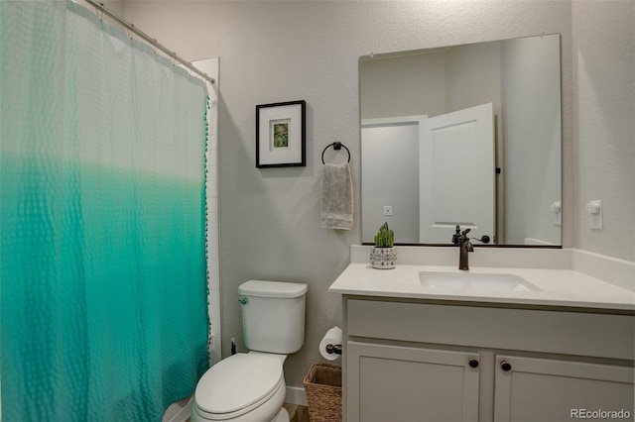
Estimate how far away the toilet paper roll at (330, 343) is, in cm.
157.4
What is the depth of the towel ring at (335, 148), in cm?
179.9
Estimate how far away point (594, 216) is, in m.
1.344
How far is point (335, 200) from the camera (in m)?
1.733
